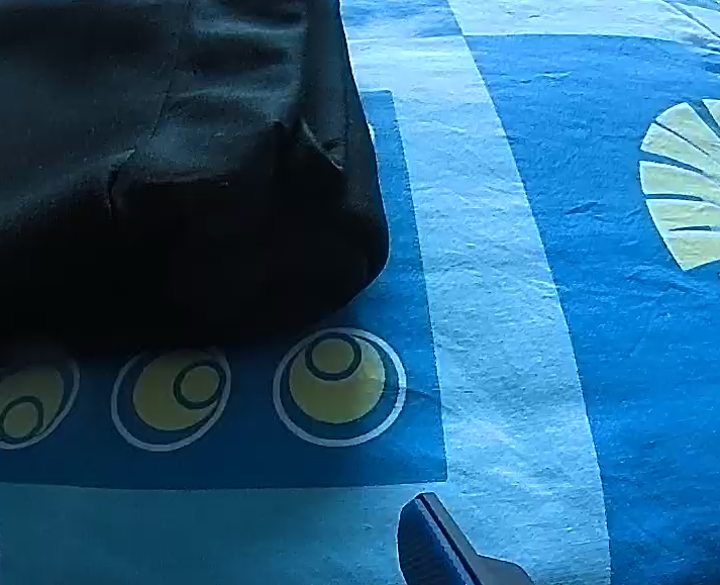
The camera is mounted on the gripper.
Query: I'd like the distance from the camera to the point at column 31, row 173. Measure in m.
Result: 0.156 m
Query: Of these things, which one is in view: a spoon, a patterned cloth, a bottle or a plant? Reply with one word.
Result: Cloth
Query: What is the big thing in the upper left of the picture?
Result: It is a black fabric item with a rounded corner, possibly a bag.
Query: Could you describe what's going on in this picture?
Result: A large black fabric item rests on a blue patterned cloth decorated with pale bands and yellow designs. Part of a dark gripper reaches in from the bottom edge. The whole view has a bluish tint.
